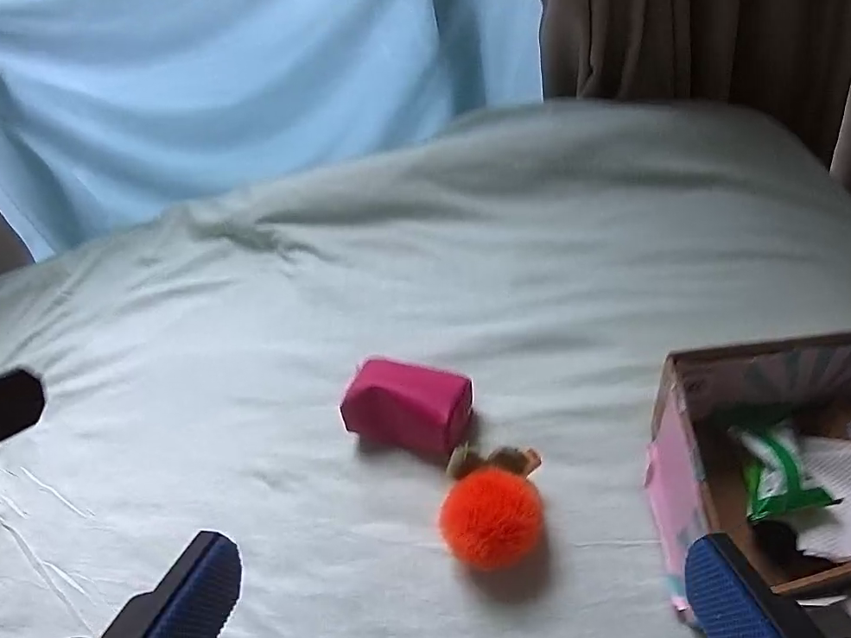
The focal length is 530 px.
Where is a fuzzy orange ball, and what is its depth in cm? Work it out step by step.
Pixel: (490, 517)
Edge pixels: (447, 547), (538, 491)
Size in pixels = √((538 − 447)² + (547 − 491)²) = 107 px
Physical size ≈ 6.9 cm
Depth = focal length × physical size ÷ size in pixels = 530 × 6.9 ÷ 107 = 34.2 cm
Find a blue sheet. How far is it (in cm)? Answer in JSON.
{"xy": [216, 23], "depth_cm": 64.2}
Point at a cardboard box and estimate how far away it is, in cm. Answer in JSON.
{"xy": [682, 481], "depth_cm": 29.7}
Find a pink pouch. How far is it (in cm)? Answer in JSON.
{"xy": [408, 403], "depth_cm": 39.3}
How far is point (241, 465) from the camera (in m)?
0.432
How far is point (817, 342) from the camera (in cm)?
30.5
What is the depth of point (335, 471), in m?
0.417
